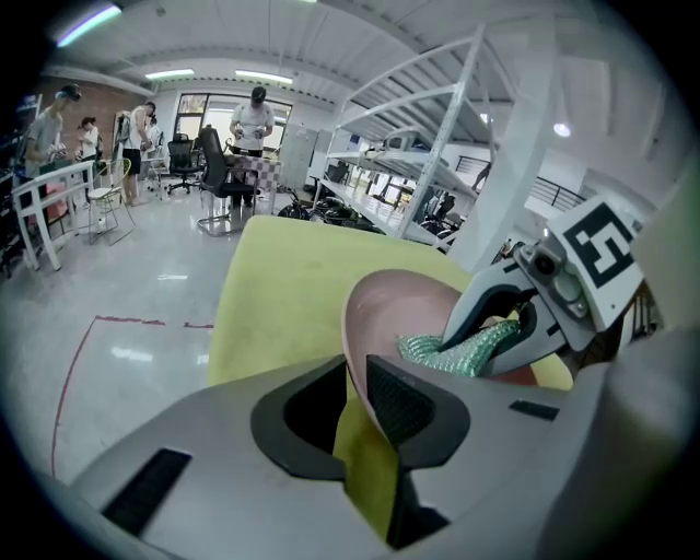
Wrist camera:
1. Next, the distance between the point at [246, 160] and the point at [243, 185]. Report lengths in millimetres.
Approximately 299mm
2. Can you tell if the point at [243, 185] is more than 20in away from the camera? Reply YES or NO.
YES
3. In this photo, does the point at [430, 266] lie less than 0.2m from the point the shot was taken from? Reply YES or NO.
NO
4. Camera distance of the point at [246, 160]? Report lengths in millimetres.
Approximately 1392mm
